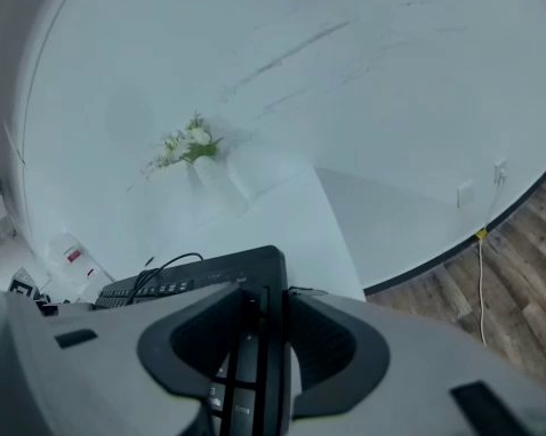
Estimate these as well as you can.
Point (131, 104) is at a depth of 41.6 cm.
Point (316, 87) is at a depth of 37.9 cm.
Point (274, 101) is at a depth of 40.9 cm.
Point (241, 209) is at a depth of 50.8 cm.
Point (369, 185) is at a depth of 51.2 cm.
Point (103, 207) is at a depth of 69.4 cm.
